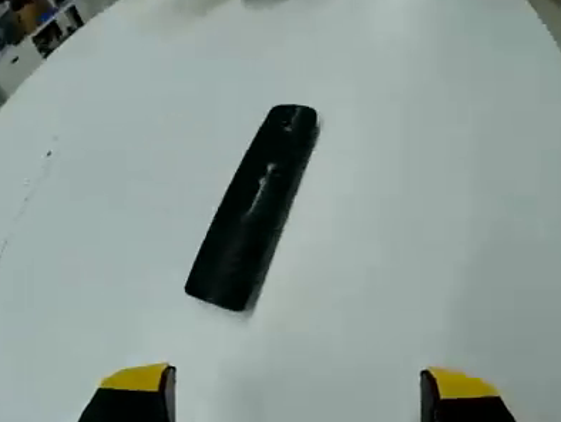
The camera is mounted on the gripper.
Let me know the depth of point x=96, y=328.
0.174 m

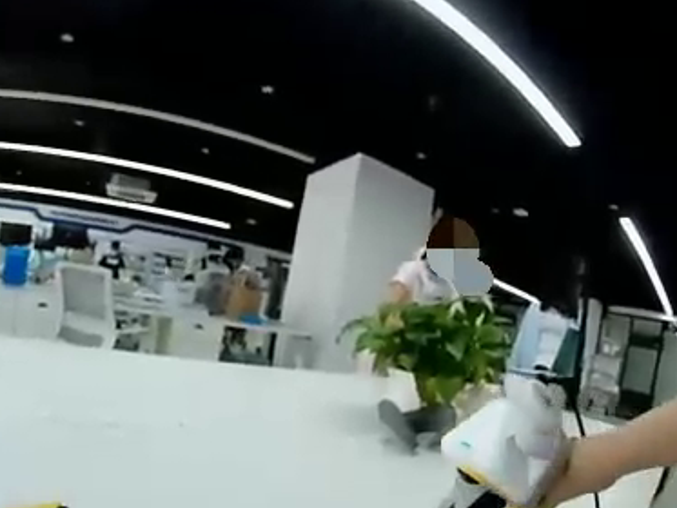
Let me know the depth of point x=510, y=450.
0.198 m

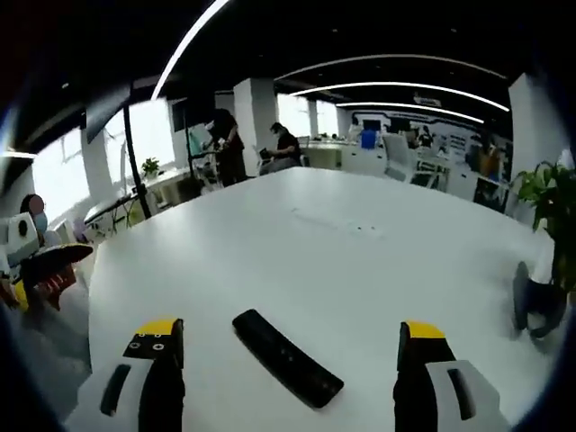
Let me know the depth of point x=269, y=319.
0.227 m

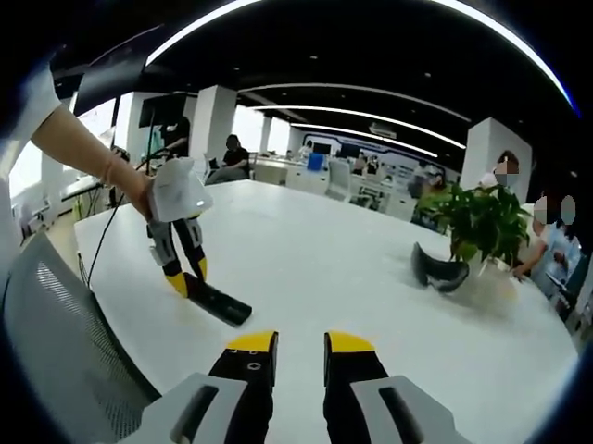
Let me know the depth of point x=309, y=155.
3.377 m

